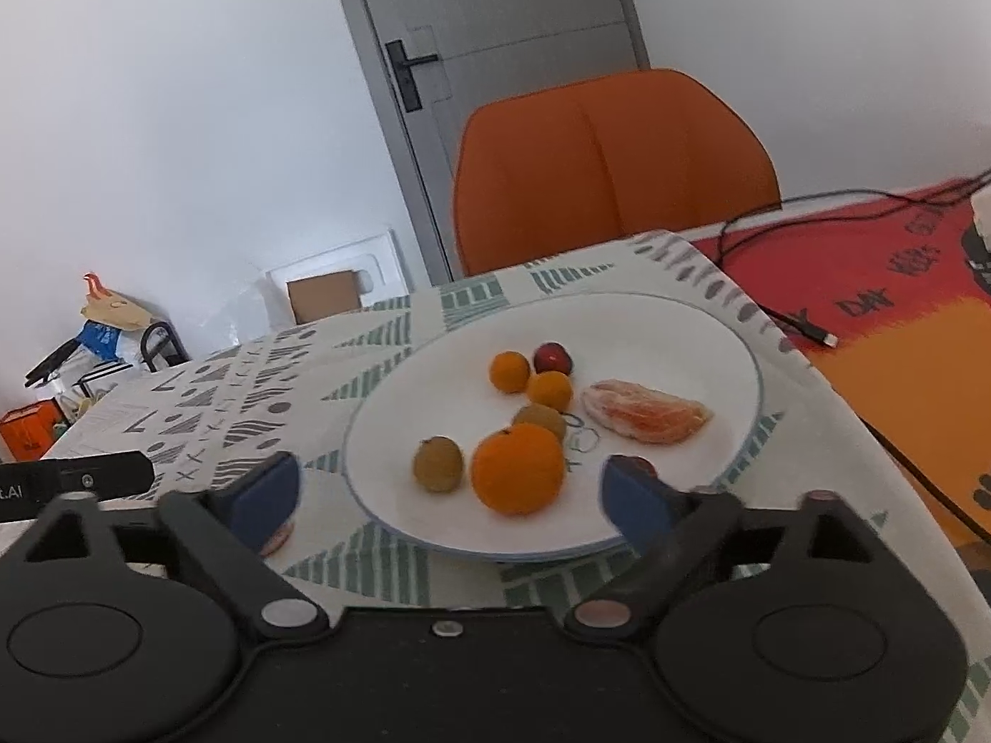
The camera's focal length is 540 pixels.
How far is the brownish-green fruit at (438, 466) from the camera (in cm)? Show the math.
Physical size ≈ 2.8 cm
Endpoints: (438, 436), (438, 493)
Size in pixels = 493 - 436 = 57 px
Depth = focal length * physical size / size in pixels = 540 * 2.8 / 57 = 26.5 cm
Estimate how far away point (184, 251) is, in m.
1.720
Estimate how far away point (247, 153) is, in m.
1.591
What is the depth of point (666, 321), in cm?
28.5
